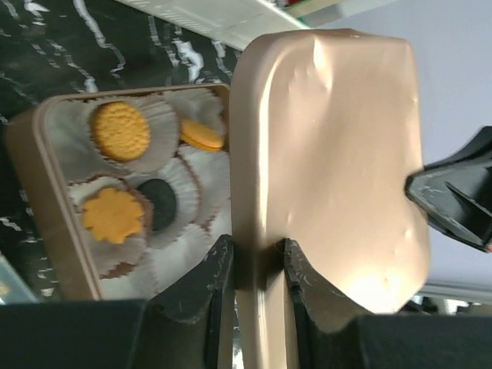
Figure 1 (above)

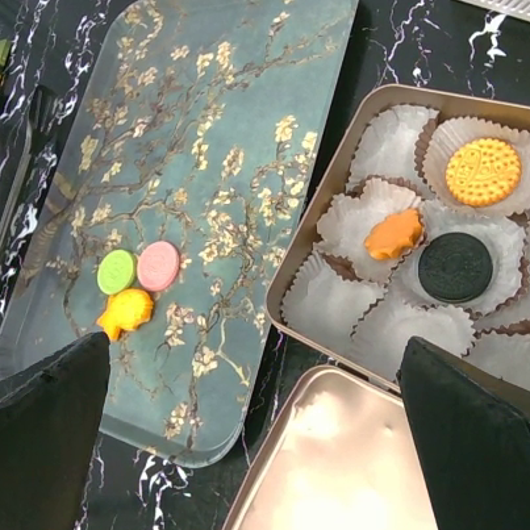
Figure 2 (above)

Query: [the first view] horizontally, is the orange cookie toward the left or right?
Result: left
